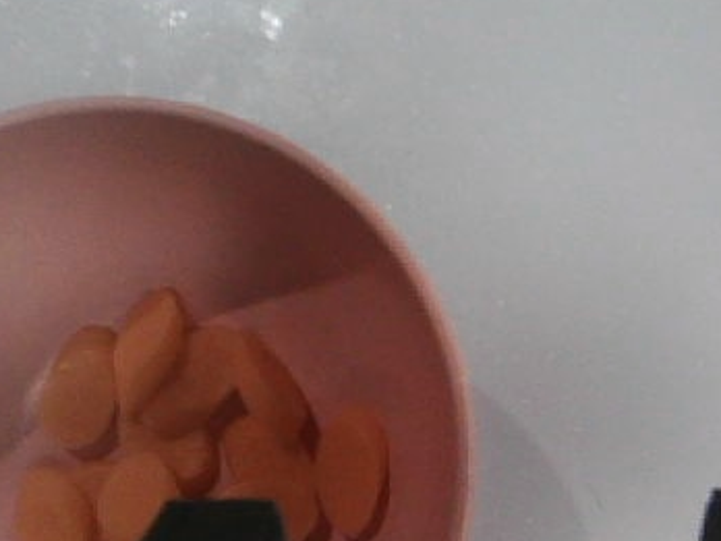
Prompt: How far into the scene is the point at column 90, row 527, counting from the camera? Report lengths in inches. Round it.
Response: Approximately 9 in

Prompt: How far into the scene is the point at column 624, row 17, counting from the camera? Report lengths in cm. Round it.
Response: Approximately 25 cm

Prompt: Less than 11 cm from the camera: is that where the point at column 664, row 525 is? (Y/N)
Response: N

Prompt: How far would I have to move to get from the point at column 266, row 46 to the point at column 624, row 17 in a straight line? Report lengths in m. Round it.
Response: Approximately 0.09 m

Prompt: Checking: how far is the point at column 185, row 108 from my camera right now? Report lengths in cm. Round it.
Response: Approximately 20 cm

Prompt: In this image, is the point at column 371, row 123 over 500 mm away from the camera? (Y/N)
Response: N

